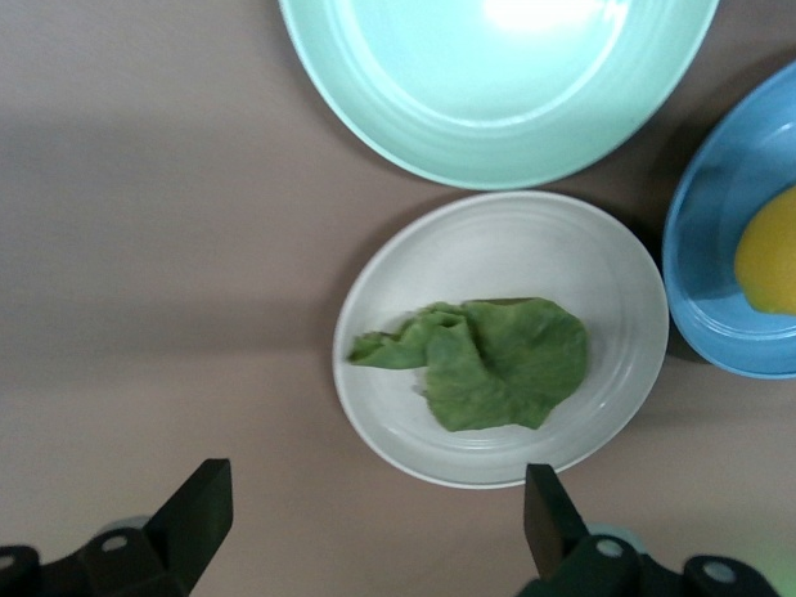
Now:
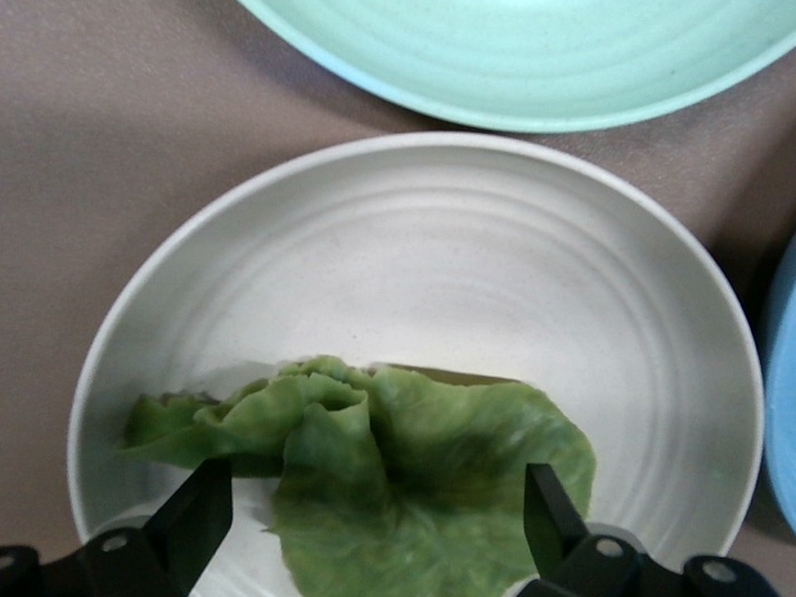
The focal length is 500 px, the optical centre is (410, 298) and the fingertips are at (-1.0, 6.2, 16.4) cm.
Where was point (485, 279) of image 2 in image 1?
[514, 249]
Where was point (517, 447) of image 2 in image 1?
[543, 331]
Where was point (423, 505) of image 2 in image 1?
[499, 367]
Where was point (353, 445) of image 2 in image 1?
[461, 343]
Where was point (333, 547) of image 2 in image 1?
[456, 397]
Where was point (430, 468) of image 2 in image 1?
[500, 349]
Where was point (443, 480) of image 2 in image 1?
[507, 353]
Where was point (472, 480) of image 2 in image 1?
[522, 351]
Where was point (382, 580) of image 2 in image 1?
[484, 409]
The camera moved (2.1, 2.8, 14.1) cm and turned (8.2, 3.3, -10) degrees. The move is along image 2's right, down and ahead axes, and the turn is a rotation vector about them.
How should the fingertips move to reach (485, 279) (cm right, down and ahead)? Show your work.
In image 1: (514, 249)
Lens distortion: small
Corrected for the turn = (514, 249) rotated by (-8.2, -3.3, 10) degrees = (485, 337)
Disparity in y = 337 - 279 = 58 px
Pixels from centre = 337 - 298 = 39 px
Depth = (focal length * move down - pixels from centre * move ahead) / disparity = (500 * 2.8 - 39 * 14.1) / 58 = (1400 - 549.9) / 58 = 850.1 / 58 = 14.7 cm
Right of the camera = (x - centre x) * depth / focal length = (485 - 410) * 14.7 / 500 = 2.2 cm
Down from the camera = (y - centre y) * depth / focal length = (279 - 298) * 14.7 / 500 = -0.6 cm
From the fingertips = (right, down, depth) - fingertips = (2.2, -0.6, 14.7) - (-1.0, 6.2, 16.4) = (3.2, -6.8, -1.7) cm
Would the fingertips close on that exact spot? no
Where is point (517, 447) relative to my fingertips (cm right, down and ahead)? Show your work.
In image 1: (543, 331)
Lens distortion: small
Corrected for the turn = (543, 331) rotated by (-8.2, -3.3, 10) degrees = (501, 423)
Disparity in y = 423 - 447 = -24 px
Pixels from centre = 423 - 298 = 125 px
Depth = (focal length * move down - pixels from centre * move ahead) / disparity = (500 * 2.8 - 125 * 14.1) / (-24) = (1400 - 1762.5) / (-24) = -362.5 / (-24) = 15.1 cm
Right of the camera = (x - centre x) * depth / focal length = (517 - 410) * 15.1 / 500 = 3.2 cm
Down from the camera = (y - centre y) * depth / focal length = (447 - 298) * 15.1 / 500 = 4.5 cm
From the fingertips = (right, down, depth) - fingertips = (3.2, 4.5, 15.1) - (-1.0, 6.2, 16.4) = (4.2, -1.7, -1.3) cm
Would the fingertips close on that exact spot? maybe
